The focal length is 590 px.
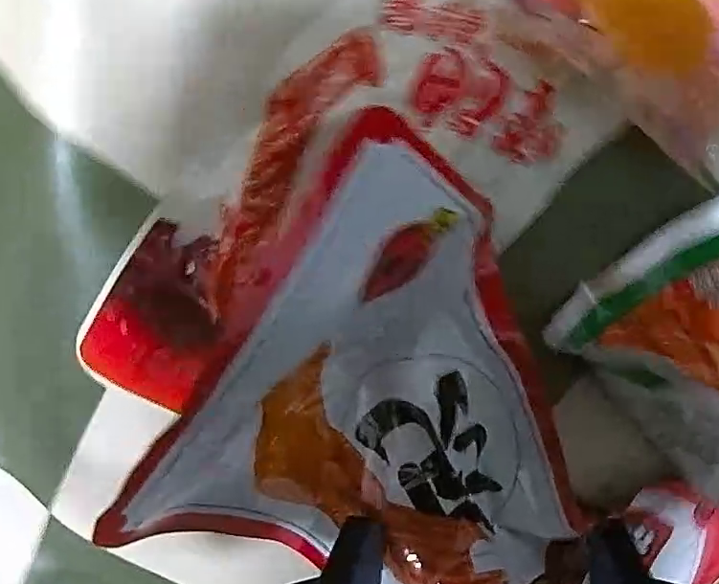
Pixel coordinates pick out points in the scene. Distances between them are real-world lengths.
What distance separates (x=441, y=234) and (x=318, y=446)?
0.141 ft

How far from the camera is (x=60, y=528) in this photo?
3.99 inches

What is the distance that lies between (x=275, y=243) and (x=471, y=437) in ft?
0.159

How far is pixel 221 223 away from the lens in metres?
0.094

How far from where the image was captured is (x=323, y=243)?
0.307 ft

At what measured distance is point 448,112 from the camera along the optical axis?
0.091 metres

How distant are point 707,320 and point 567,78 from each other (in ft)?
0.174

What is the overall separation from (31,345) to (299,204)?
0.054 m

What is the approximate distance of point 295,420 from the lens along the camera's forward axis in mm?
101

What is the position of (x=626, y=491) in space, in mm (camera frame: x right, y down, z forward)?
(56, 42, 109)

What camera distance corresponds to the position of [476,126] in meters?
0.092

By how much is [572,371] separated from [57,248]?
95 mm

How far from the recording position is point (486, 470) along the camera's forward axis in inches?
4.06

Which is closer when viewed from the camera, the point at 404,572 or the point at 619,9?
the point at 619,9

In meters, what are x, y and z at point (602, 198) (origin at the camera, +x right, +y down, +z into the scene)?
(0.042, -0.017, 0.095)

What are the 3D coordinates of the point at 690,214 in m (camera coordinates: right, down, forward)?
(0.060, -0.016, 0.095)

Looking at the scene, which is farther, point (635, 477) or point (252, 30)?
point (635, 477)

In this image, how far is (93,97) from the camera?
84 mm

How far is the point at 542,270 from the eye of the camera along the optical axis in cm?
9.8
